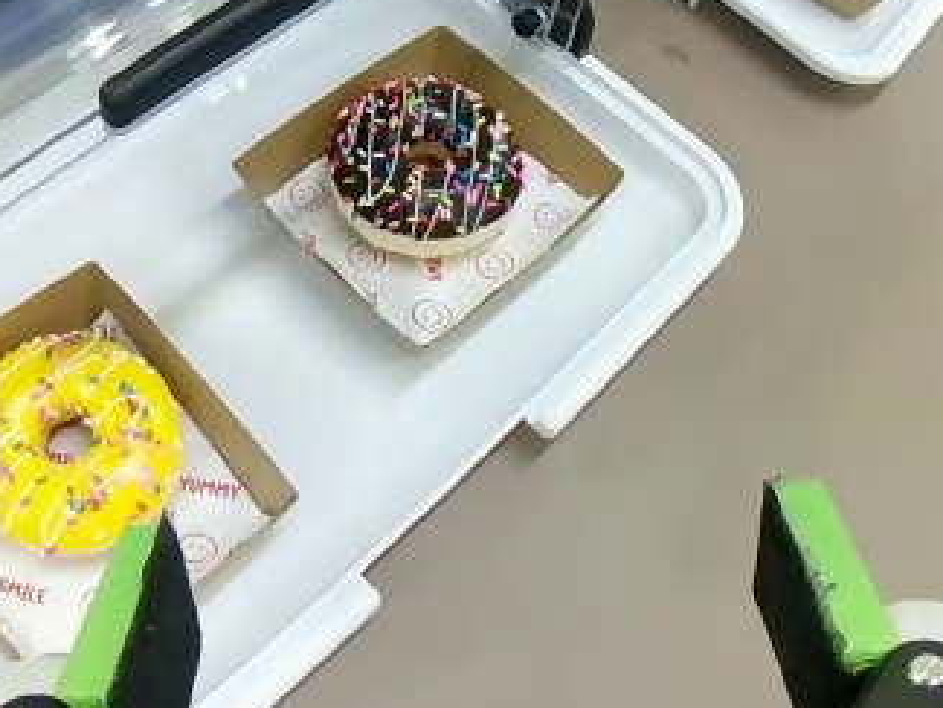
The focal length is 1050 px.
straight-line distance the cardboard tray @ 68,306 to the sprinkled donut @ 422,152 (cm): 17.7
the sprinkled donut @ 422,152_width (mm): 89
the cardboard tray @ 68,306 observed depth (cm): 44.3
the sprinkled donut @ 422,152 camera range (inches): 19.3
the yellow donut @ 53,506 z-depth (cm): 38.3
